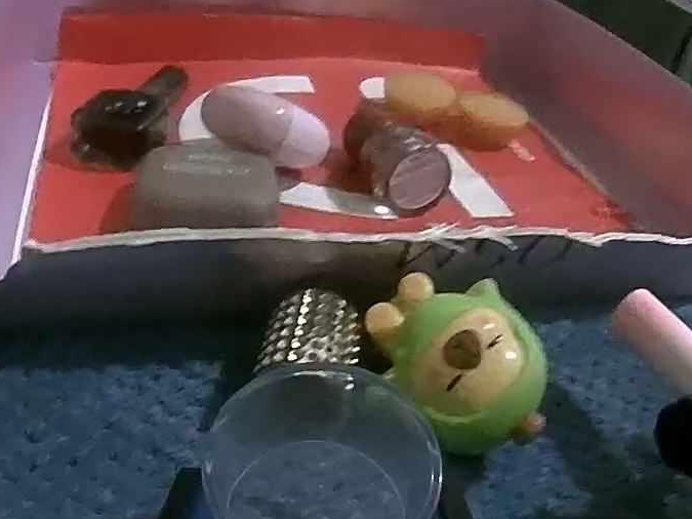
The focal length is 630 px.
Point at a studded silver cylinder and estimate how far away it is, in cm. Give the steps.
Location: (311, 332)
Endpoints: (264, 333), (361, 325)
Size in pixels = √((361 - 264)² + (333 - 325)²) = 97 px
Actual size ≈ 2.5 cm
Distance from the camera = focal length × actual size / size in pixels = 630 × 2.5 / 97 = 16.2 cm
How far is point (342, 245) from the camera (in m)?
0.163
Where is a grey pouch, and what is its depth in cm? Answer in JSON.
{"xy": [205, 183], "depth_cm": 20.1}
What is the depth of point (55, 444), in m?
0.147
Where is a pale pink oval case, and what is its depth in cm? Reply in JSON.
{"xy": [260, 122], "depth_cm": 22.2}
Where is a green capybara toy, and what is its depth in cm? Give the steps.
Location: (466, 374)
Endpoints: (402, 279), (527, 438)
Size in pixels = √((527 - 402)² + (438 - 279)²) = 202 px
Actual size ≈ 5.2 cm
Distance from the camera = focal length × actual size / size in pixels = 630 × 5.2 / 202 = 16.2 cm
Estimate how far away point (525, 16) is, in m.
0.356
